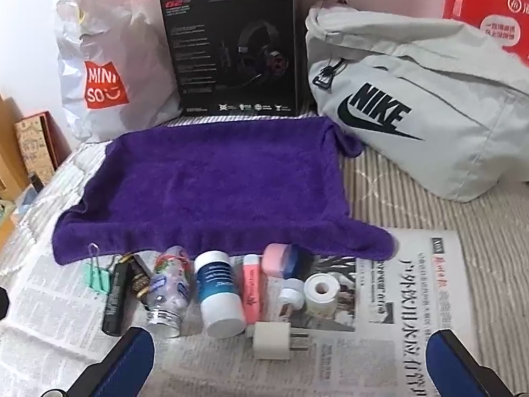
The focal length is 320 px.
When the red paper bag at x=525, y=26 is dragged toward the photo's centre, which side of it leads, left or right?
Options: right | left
left
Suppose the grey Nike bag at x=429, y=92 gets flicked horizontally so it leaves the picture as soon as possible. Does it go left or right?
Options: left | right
right
